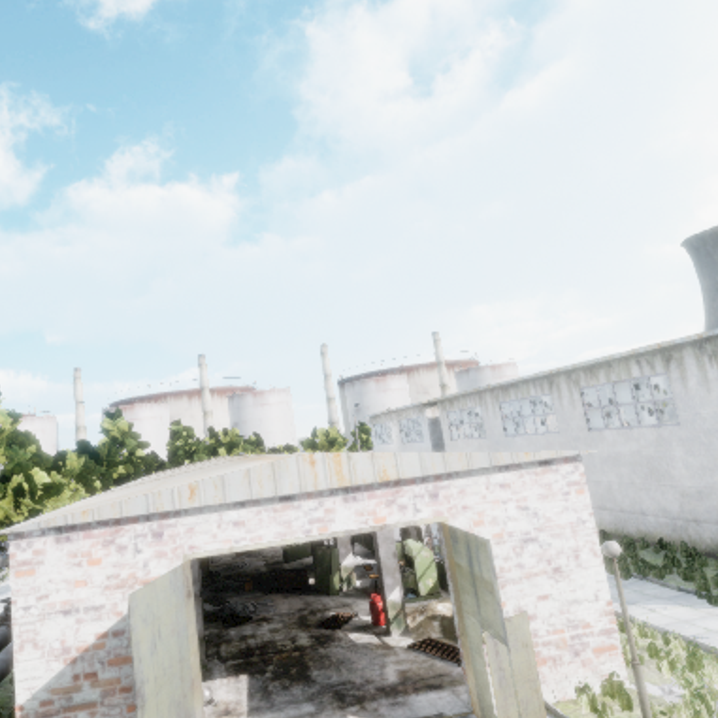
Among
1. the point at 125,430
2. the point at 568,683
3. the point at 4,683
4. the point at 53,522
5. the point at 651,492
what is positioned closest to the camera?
the point at 53,522

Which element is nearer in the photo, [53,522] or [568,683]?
[53,522]

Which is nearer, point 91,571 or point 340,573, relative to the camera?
point 91,571

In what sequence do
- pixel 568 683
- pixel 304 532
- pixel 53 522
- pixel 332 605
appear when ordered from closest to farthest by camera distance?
pixel 53 522, pixel 304 532, pixel 568 683, pixel 332 605

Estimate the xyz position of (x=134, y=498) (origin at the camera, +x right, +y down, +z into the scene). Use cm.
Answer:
(-464, 287, 1186)

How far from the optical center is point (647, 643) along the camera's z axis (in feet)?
55.0

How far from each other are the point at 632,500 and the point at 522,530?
16.5 metres

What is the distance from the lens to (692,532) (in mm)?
25539

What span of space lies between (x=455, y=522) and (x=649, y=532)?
57.4 feet

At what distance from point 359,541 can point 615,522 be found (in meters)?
12.8

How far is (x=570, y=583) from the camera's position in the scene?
1431cm

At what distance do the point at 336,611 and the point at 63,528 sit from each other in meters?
12.5

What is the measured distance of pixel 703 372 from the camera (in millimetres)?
24055

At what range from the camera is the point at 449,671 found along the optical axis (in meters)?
15.6

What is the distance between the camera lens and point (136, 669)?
934 centimetres

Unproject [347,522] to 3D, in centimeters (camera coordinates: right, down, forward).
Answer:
(-36, 354, 1320)

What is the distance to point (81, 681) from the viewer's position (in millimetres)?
11312

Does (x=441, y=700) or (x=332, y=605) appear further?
(x=332, y=605)

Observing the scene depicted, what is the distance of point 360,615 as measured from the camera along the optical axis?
2093 centimetres

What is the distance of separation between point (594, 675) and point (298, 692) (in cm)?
667

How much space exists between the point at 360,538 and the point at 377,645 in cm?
1624

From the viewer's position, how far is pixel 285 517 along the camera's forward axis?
42.2ft

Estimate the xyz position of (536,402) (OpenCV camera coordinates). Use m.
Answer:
(13.23, 3.38, 49.57)
